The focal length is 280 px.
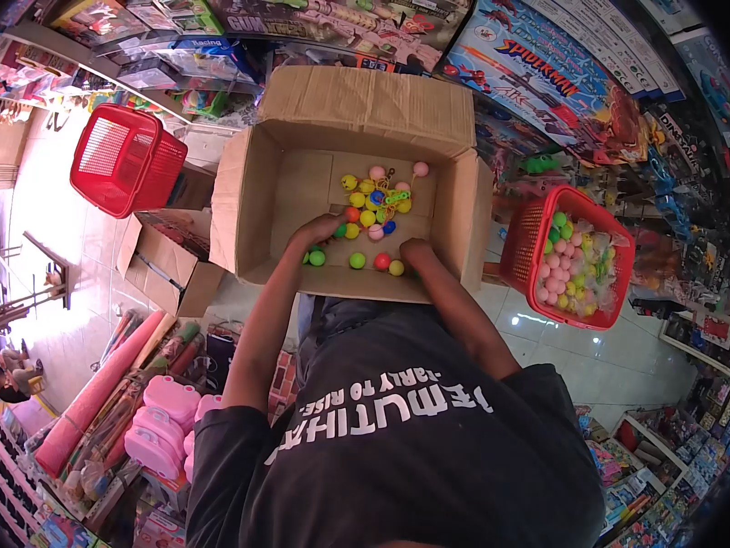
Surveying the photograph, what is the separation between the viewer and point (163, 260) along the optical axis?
0.952m

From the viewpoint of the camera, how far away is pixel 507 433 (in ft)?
0.597

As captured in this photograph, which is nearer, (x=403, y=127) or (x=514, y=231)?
(x=403, y=127)

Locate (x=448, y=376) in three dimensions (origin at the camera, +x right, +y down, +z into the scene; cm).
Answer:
(8.6, 10.4, 26.4)

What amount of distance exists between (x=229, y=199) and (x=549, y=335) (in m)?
1.932

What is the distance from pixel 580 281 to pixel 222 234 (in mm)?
849

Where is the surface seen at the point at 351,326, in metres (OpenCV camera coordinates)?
(-0.020, 0.081, 0.432)

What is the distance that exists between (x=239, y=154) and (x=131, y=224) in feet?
3.005

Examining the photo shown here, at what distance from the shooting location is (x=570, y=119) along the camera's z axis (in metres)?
0.356

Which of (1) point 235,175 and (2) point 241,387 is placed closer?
(2) point 241,387

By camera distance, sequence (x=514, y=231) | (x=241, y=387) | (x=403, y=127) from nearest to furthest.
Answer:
(x=241, y=387) → (x=403, y=127) → (x=514, y=231)

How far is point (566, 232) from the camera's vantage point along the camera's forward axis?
568 mm

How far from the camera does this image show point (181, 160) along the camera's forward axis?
660 mm

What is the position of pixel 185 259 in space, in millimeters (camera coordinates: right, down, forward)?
(-705, -56, 945)

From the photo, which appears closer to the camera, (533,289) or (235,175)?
(235,175)

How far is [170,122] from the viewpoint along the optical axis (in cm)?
108.9

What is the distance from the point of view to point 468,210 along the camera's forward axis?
0.476 meters

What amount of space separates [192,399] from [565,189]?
4.376ft

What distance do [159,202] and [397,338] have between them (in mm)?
796

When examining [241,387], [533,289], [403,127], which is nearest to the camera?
[241,387]

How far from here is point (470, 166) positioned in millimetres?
460

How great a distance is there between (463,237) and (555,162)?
0.523 m

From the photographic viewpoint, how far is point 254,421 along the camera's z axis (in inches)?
10.27
